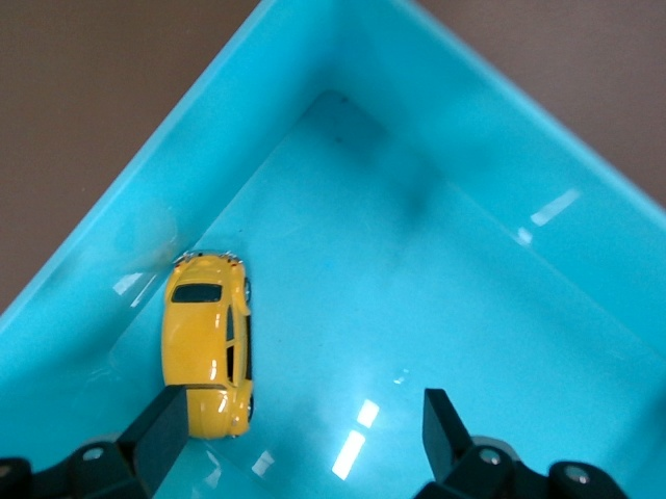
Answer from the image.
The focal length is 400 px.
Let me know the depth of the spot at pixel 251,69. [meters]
0.155m
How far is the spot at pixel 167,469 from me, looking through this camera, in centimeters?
13.2cm
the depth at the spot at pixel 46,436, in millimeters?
175mm
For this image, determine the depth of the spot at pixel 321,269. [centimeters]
24.8cm
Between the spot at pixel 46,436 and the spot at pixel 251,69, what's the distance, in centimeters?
18.0cm
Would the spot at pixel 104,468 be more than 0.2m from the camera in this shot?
no
